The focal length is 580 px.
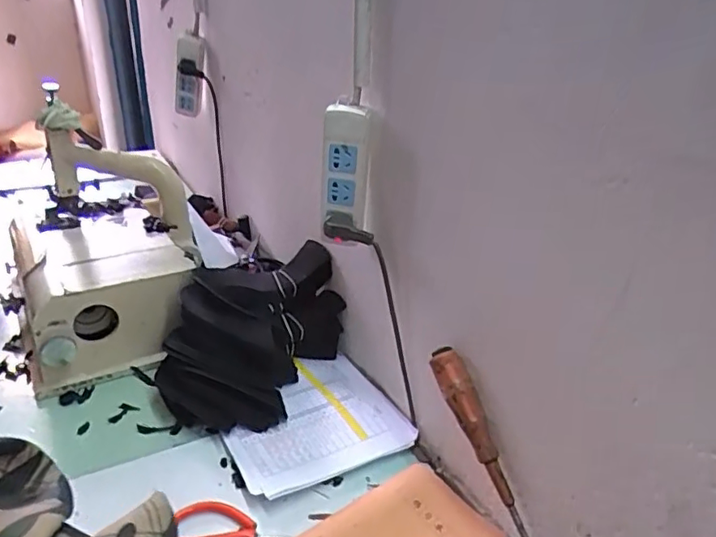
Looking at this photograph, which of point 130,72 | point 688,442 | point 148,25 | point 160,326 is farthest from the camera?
point 130,72

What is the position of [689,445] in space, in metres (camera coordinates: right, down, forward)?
(0.228, 0.122, 0.411)

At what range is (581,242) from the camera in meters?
0.52

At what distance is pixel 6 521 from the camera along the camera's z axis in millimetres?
289

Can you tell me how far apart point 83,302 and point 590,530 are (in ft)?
2.09

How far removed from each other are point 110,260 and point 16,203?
0.66 meters

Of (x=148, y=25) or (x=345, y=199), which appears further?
(x=148, y=25)

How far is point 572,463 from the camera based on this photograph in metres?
0.55

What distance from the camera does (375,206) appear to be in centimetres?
67.9

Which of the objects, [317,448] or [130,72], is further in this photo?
[130,72]

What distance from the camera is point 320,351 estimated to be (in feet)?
2.87

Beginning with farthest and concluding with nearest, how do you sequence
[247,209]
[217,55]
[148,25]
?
1. [148,25]
2. [247,209]
3. [217,55]

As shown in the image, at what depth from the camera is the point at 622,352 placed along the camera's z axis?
1.474 feet

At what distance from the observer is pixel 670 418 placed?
42.2 cm

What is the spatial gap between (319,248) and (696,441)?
56.3cm

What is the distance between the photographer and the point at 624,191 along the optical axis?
0.43m

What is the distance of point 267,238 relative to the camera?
124.0 cm

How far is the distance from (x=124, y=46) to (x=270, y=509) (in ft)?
8.22

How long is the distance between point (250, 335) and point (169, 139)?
3.178 ft

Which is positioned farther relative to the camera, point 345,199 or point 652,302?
point 345,199

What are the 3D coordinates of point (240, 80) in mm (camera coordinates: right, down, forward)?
(-206, -327, 1007)

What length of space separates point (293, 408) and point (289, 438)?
5.6cm

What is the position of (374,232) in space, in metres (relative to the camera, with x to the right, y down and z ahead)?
(0.019, -0.043, 0.691)
